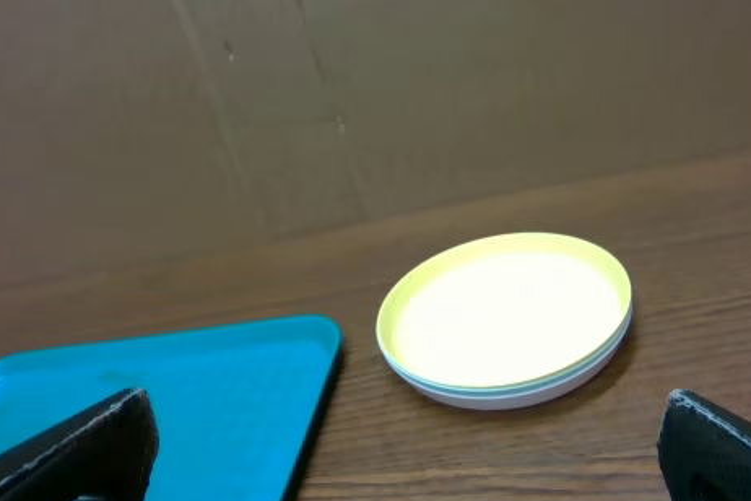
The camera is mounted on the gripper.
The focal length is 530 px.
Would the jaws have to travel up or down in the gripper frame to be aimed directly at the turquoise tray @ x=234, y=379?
You'd move down.
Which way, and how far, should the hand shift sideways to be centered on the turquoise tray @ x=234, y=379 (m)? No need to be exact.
0.14m to the left, roughly.
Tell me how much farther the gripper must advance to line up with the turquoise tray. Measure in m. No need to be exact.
About 0.27m, forward only.
